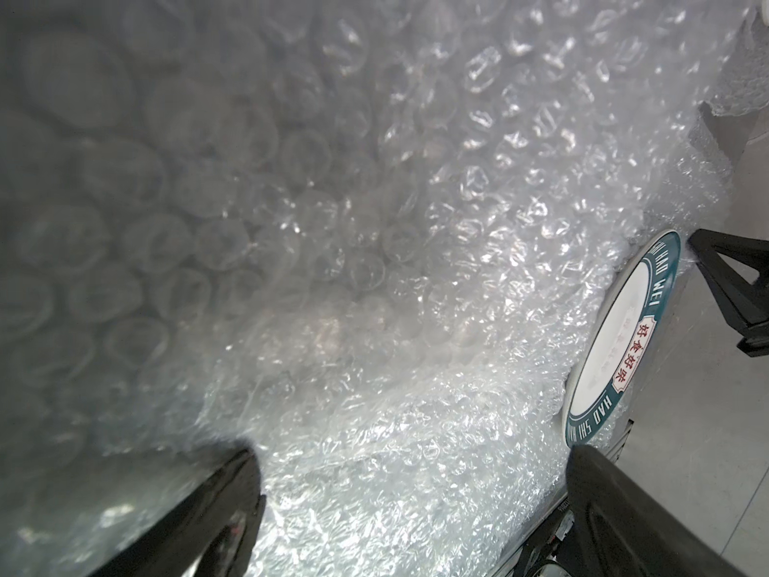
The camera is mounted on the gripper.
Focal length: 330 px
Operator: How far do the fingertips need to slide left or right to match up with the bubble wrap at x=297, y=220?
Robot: Estimate: 27 mm to the left.
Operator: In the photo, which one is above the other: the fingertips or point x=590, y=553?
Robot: In the photo, the fingertips are above point x=590, y=553.
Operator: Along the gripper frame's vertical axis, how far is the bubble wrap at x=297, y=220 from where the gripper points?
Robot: Move the gripper 67 mm up.
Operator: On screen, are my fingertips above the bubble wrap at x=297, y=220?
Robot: No.
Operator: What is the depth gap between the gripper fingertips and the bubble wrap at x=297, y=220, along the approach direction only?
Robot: 11 mm from the fingertips.
